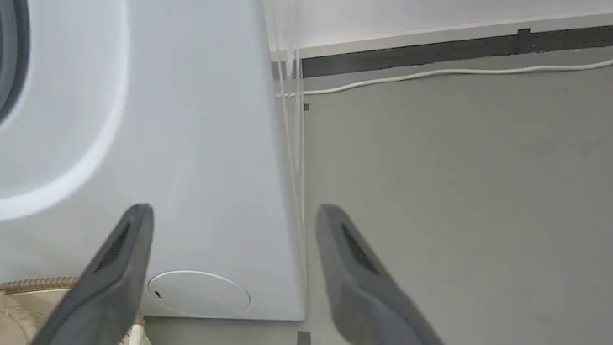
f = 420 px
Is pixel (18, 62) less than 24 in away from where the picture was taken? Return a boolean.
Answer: true
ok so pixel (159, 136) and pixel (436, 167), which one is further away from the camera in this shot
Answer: pixel (436, 167)
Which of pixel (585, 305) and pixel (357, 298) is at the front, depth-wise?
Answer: pixel (357, 298)
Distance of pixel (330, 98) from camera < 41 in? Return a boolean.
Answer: true
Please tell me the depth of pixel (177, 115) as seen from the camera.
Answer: approximately 10.1 in
